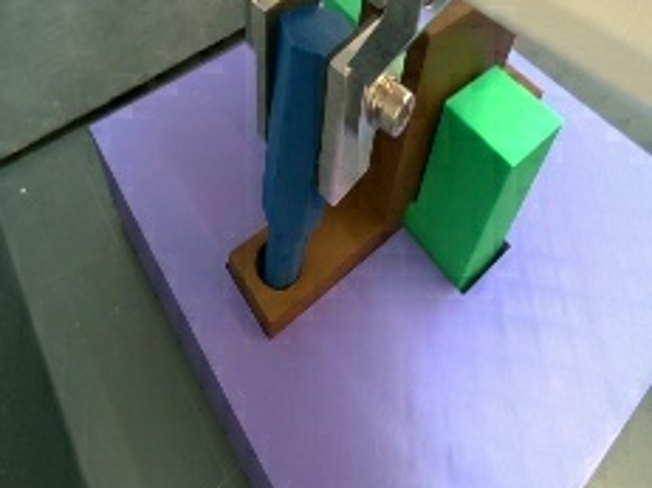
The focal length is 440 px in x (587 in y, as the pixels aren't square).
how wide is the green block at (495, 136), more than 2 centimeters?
yes
